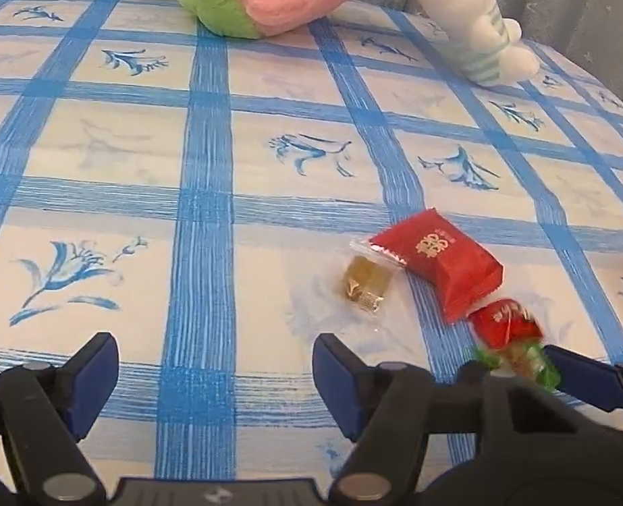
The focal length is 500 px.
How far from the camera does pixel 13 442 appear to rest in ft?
0.210

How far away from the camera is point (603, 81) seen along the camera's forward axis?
0.776 metres

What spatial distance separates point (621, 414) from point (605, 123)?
40.2cm

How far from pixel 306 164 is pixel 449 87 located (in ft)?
0.718

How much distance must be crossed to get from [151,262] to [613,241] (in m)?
0.316

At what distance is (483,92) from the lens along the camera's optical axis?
454mm

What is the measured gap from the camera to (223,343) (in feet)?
0.648

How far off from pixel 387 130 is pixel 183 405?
0.804ft

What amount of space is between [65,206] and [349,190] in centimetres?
15.4

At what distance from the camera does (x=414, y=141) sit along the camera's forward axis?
13.58 inches

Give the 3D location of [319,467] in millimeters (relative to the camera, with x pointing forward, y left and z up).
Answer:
(170, -5, -77)

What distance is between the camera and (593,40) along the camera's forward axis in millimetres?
731

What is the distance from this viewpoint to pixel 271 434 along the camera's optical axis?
6.90 inches

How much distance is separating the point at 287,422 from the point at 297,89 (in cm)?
26.1

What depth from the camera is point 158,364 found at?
0.600 feet

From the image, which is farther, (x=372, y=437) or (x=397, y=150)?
(x=397, y=150)

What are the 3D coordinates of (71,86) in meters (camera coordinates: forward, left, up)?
(0.303, 0.161, 0.114)

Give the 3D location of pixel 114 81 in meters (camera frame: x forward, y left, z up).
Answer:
(0.319, 0.135, 0.121)

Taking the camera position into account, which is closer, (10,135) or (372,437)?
(372,437)

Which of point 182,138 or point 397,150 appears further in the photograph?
point 397,150

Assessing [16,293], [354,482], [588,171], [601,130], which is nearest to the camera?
[354,482]

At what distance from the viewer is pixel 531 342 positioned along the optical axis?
220mm

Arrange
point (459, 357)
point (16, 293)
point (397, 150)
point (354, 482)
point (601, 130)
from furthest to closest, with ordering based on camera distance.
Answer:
point (601, 130), point (397, 150), point (459, 357), point (16, 293), point (354, 482)
